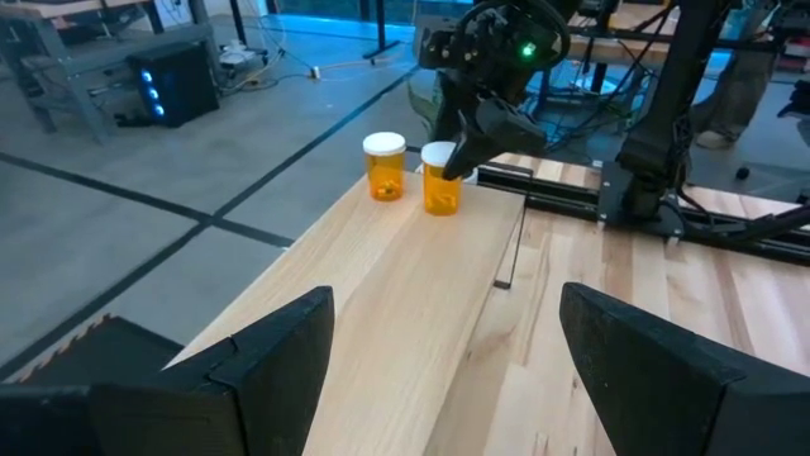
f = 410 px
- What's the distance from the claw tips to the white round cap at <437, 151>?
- 12.8 inches
